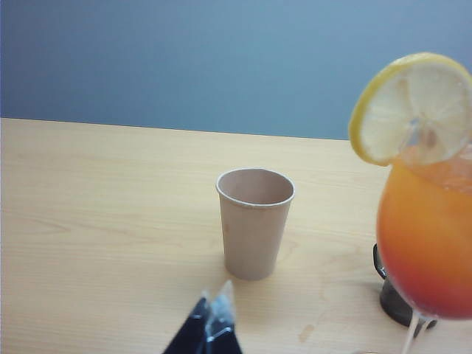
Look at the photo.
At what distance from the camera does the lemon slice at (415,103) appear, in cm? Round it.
15 cm.
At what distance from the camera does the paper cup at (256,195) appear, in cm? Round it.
35 cm.
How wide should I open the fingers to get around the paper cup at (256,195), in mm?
58 mm.
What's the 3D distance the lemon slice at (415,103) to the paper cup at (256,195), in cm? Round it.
21 cm.
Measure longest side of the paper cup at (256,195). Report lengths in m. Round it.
0.11 m.
